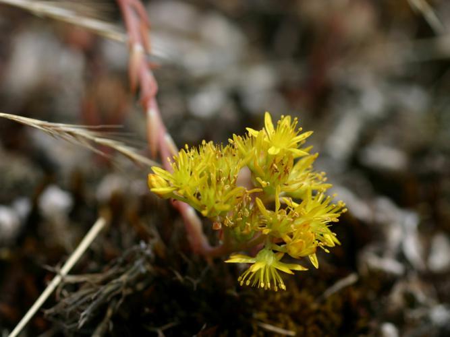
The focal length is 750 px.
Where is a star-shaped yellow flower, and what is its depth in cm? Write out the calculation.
Location: (264, 269)
Endpoints: (225, 261), (307, 269)
Size in the image = sqrt((307 - 225)^2 + (269 - 261)^2) = 82 px
Real size: about 1.3 cm
Depth = focal length * real size / size in the image = 750 * 1.3 / 82 = 11.9 cm
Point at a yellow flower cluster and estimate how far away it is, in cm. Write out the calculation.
Location: (260, 199)
Endpoints: (183, 149), (334, 244)
Size in the image = sqrt((334 - 183)^2 + (244 - 149)^2) = 178 px
Real size: about 2.9 cm
Depth = focal length * real size / size in the image = 750 * 2.9 / 178 = 12.2 cm
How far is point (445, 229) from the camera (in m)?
0.173
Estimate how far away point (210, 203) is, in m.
0.118
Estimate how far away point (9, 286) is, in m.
0.151
